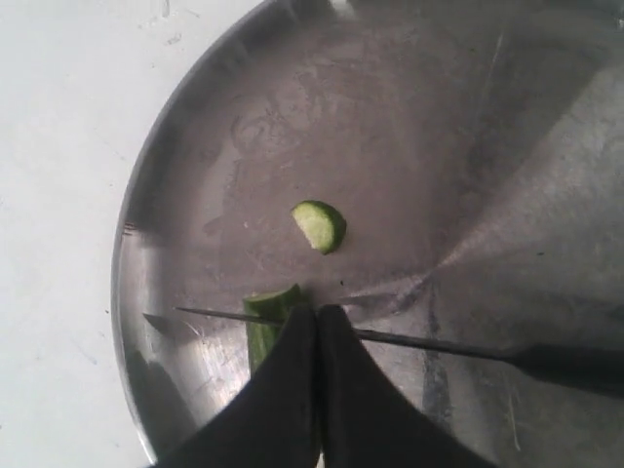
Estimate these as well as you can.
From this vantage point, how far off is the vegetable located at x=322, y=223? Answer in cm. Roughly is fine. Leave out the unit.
20
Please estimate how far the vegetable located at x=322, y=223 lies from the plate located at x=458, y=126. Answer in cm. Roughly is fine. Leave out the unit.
7
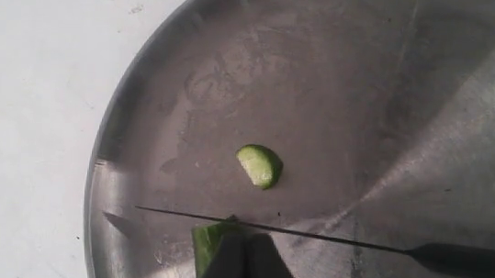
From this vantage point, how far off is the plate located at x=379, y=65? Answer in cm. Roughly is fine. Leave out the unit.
22
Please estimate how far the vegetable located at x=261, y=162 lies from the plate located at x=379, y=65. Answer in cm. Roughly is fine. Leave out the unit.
7
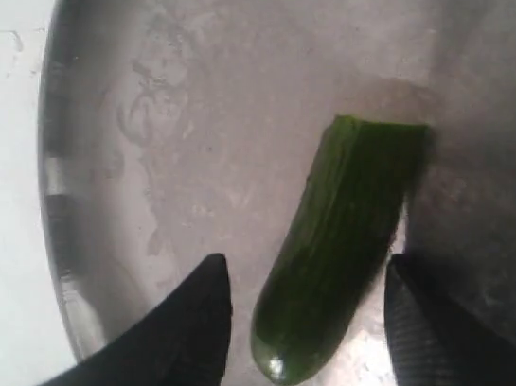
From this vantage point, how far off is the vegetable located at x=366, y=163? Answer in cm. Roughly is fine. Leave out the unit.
11
